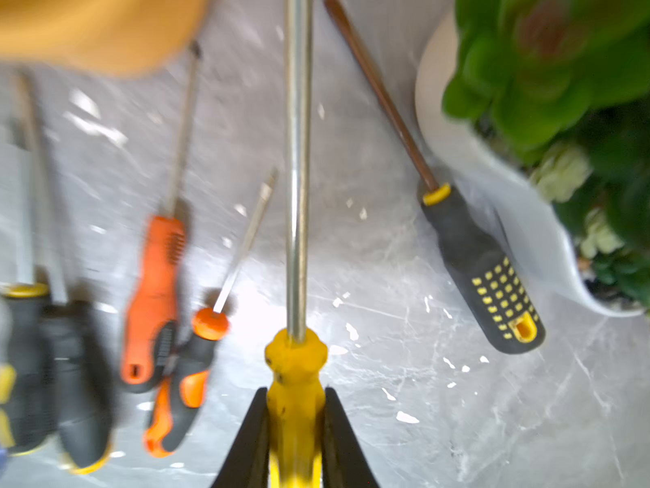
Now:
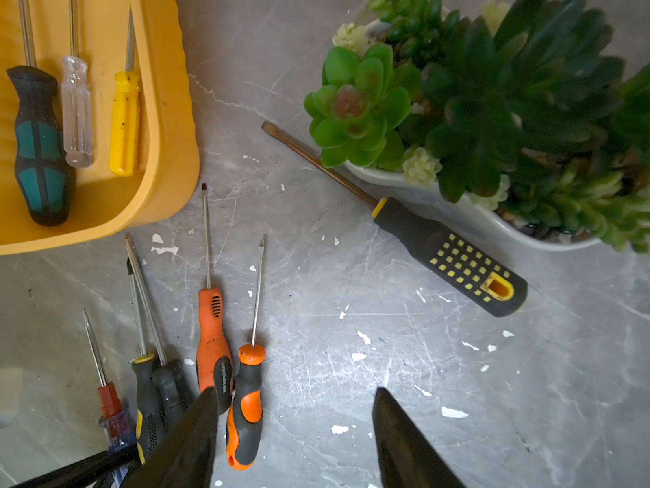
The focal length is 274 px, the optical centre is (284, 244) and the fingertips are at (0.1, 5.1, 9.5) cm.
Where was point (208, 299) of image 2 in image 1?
[163, 235]
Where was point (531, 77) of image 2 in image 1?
out of view
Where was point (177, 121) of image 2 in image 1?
out of view
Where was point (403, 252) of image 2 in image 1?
[431, 253]
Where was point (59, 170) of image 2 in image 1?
out of view
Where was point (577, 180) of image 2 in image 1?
out of view
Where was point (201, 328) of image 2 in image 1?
[144, 273]
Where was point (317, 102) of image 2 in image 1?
[505, 3]
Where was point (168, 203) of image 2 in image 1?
[127, 51]
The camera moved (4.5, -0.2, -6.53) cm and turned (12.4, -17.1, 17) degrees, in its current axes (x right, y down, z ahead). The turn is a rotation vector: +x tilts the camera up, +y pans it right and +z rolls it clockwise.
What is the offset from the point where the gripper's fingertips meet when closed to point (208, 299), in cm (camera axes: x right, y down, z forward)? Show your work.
Same point in image 1: (163, 235)
Lens distortion: small
Corrected for the turn = (163, 235) rotated by (-12.4, 17.1, -17) degrees = (260, 315)
Parallax in x = 260 − 208 = 52 px
Pixels from centre = 260 − 284 = -24 px
Depth = (focal length × move right − pixels from centre × move ahead) / parallax = (274 × 4.5 − (-24) × (-6.53)) / 52 = (1233 − 156.72) / 52 = 1076.28 / 52 = 20.7 cm
Right of the camera ≈ -5.7 cm
Down from the camera ≈ 3.9 cm
From the fingertips = (right, down, depth) − fingertips = (-5.7, 3.9, 20.7) − (0.1, 5.1, 9.5) = (-5.8, -1.2, 11.2) cm
Is that point where the fingertips would close? no
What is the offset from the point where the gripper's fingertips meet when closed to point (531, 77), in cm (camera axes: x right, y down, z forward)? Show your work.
Same point in image 1: out of view, so can't triangulate
Depth by eye ≈ 9.7 cm
Right of the camera ≈ 8.7 cm
Down from the camera ≈ -5.5 cm
From the fingertips = (right, down, depth) − fingertips = (8.7, -5.5, 9.7) − (0.1, 5.1, 9.5) = (8.6, -10.6, 0.2) cm
Is that point where the fingertips would close? no
